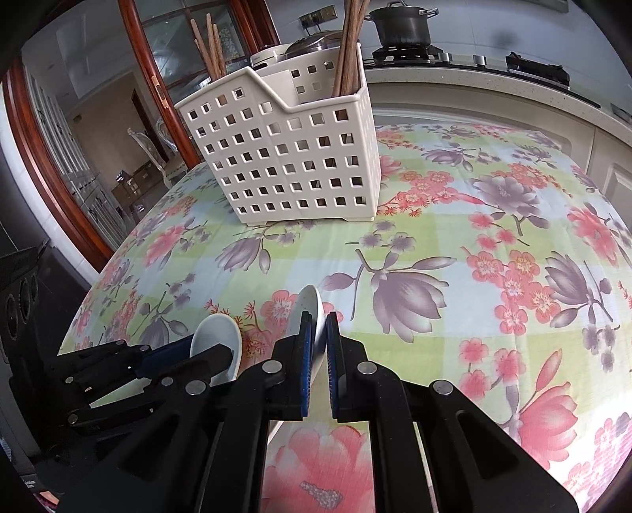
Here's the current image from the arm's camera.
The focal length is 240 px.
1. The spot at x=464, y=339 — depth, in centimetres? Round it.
Approx. 12 centimetres
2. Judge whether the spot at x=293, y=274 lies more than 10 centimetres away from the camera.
Yes
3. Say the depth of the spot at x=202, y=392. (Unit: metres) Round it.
Approx. 0.06 metres
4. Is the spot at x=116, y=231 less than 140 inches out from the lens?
Yes
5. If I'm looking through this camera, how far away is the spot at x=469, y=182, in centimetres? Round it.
Approx. 21 centimetres
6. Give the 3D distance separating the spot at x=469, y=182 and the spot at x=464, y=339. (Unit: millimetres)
Approx. 176 millimetres
